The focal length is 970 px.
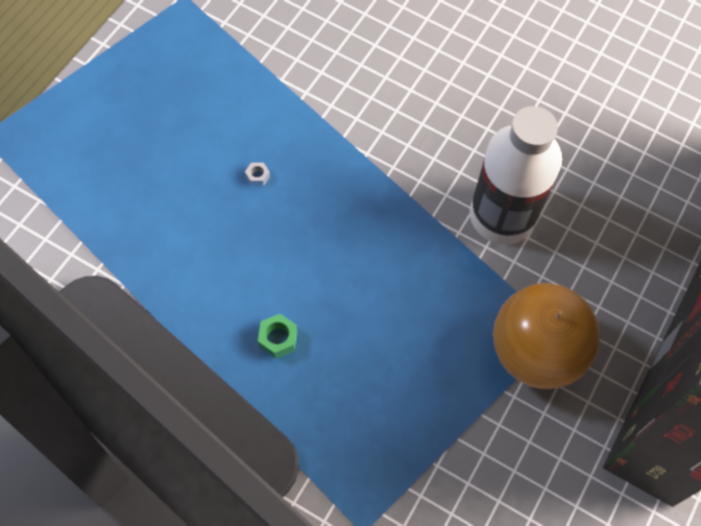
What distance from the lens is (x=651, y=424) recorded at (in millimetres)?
566

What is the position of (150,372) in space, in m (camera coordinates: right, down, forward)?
(-0.139, 0.076, 0.677)

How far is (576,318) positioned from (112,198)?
1.177 ft

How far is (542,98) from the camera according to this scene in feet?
2.612

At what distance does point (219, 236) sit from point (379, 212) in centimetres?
12.3

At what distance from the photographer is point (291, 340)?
68.6cm

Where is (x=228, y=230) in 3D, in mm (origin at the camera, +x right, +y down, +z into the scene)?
(-92, -25, 736)

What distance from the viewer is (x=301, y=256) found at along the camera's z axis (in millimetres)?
729

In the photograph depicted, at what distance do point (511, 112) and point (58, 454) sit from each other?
453 mm

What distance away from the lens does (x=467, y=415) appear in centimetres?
68.0

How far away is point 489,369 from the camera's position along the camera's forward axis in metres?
0.694

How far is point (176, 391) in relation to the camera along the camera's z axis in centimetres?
67.2

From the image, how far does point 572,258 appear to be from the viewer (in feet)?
2.411

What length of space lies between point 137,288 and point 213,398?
0.348 ft

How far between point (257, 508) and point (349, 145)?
554 mm

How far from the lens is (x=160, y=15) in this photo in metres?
0.820

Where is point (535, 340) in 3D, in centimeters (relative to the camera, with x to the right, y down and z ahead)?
(12.3, 5.2, 63.8)
